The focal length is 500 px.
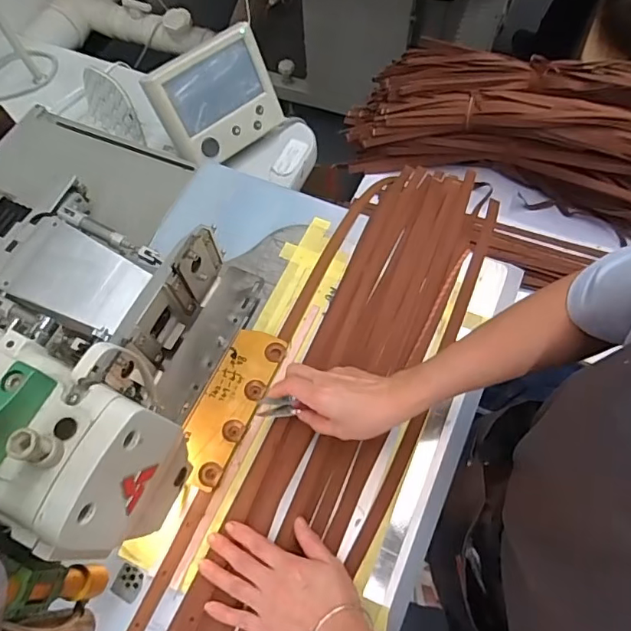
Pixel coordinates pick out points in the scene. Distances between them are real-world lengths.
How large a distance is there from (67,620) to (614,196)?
112.1 cm

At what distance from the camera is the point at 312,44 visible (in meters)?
1.608

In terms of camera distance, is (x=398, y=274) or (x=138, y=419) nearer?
(x=138, y=419)

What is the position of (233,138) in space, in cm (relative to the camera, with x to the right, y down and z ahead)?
(-13.9, -30.3, 85.4)

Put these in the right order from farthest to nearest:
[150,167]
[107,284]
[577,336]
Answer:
[150,167]
[107,284]
[577,336]

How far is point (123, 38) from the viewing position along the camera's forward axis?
201.5 centimetres

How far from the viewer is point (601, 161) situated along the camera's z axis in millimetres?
983

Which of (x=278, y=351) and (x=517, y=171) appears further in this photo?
(x=517, y=171)

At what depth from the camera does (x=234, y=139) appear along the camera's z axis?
85.6 centimetres

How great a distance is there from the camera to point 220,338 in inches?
22.53

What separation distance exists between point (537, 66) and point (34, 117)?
98.4 cm

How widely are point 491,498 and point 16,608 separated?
1.313 ft

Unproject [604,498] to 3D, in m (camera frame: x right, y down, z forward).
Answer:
(0.154, 0.098, 0.267)

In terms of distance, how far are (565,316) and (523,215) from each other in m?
0.746

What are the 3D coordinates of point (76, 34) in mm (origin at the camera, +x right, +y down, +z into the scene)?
(-941, -1110, 1971)

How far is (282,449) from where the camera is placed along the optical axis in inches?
21.78

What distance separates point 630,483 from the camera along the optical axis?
0.253 meters

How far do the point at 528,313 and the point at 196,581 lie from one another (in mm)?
412

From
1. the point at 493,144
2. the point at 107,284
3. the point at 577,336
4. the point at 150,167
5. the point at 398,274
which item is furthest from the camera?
the point at 493,144

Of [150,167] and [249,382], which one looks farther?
[150,167]

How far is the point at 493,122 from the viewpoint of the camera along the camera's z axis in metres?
1.026

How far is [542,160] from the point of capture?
1.026 metres

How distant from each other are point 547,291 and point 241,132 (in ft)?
1.985
